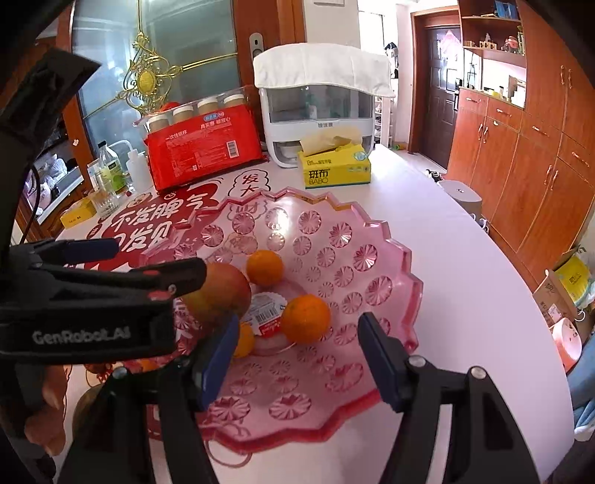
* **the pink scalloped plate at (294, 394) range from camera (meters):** 0.139
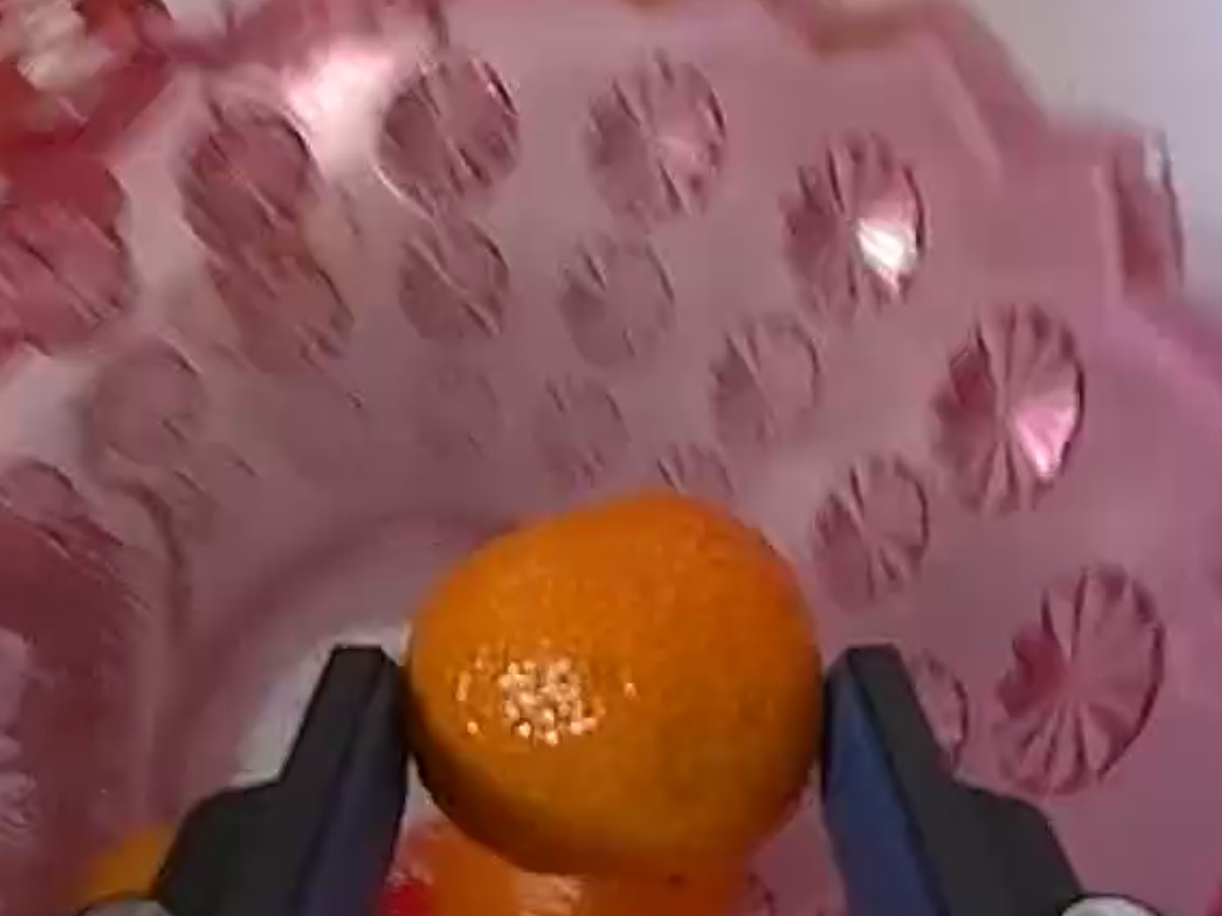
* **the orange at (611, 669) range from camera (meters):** 0.099
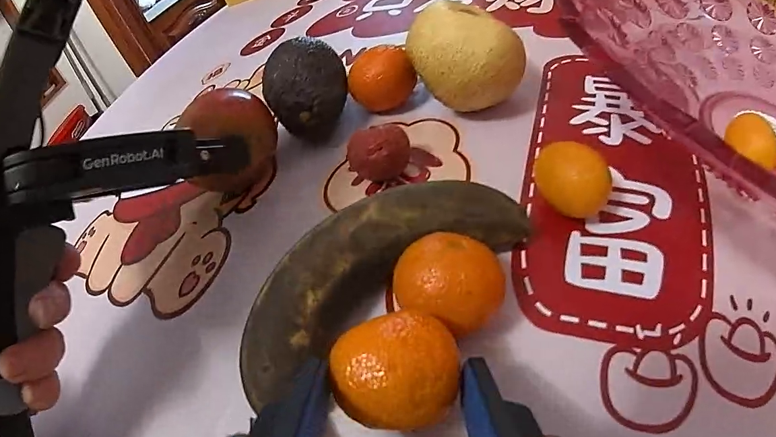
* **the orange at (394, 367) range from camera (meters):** 0.098
